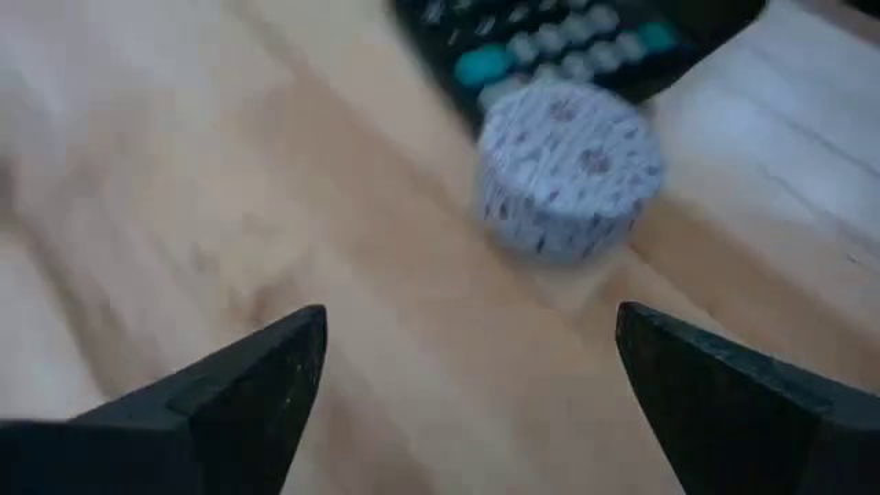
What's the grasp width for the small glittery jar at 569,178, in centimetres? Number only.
5.8
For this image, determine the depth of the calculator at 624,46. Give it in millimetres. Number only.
184
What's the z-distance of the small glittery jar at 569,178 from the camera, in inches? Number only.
5.6
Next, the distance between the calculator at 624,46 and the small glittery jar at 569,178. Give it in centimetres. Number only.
8.2
